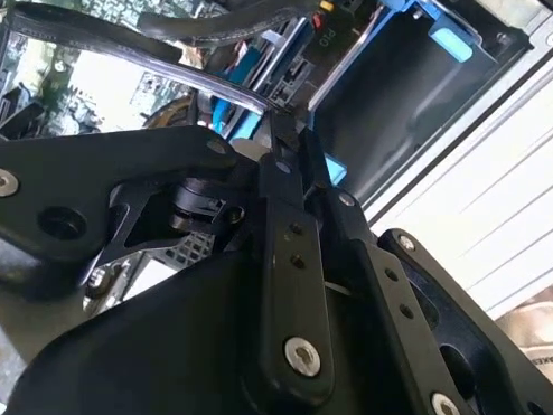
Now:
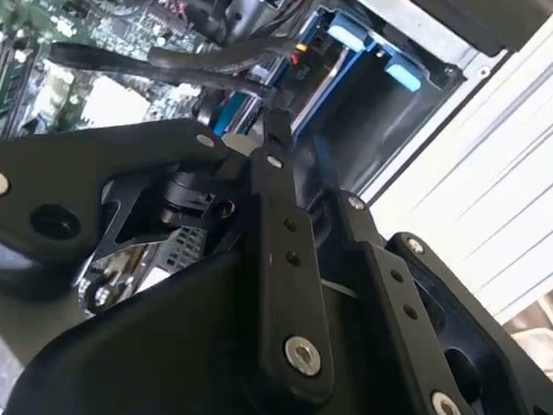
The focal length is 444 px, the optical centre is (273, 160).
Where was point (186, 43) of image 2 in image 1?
[184, 2]
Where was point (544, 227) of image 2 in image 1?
out of view
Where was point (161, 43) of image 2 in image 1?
[156, 2]
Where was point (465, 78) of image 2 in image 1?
[530, 46]
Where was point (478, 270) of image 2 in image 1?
[495, 248]
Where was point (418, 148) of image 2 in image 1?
[464, 129]
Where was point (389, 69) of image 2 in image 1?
[434, 34]
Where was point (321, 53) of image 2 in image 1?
[351, 13]
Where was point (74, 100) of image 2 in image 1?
[59, 67]
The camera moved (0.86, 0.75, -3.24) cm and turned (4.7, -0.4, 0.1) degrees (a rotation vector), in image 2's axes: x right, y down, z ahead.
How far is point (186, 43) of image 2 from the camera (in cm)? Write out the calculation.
In image 1: (184, 2)
Lens distortion: small
With the camera's turn undone = (184, 2) rotated by (-4.7, 0.4, -0.1) degrees = (189, 42)
Disparity in x = 189 - 186 = 3 px, too small to triangulate
Depth ≈ 33.8 cm
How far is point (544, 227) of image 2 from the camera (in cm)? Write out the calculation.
In image 1: out of view, so can't triangulate
Depth ≈ 40.7 cm
